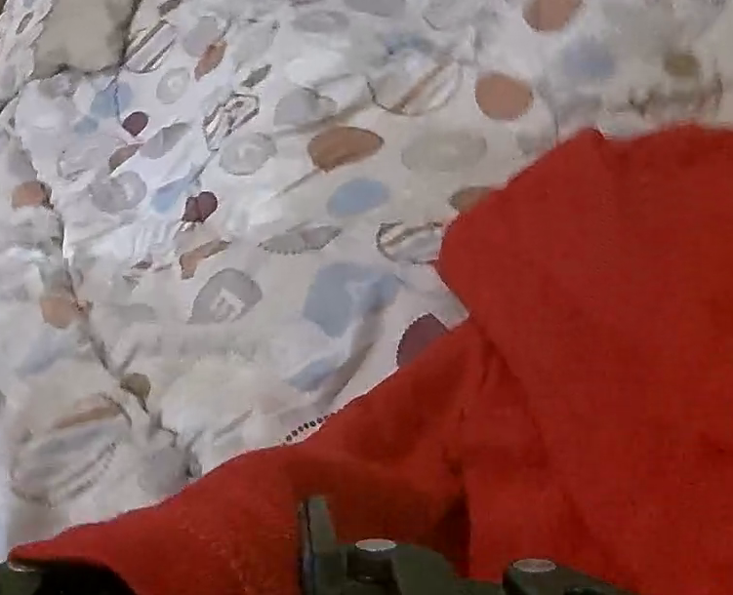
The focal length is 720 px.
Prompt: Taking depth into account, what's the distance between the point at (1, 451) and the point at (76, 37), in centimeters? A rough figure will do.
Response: 65 cm

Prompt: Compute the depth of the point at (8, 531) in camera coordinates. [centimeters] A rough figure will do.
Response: 32 cm

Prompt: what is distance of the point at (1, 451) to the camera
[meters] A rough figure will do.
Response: 0.38 m

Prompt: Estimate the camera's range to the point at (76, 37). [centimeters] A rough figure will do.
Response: 84 cm

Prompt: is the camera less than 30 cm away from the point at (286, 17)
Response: no

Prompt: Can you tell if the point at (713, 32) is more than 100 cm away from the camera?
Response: no

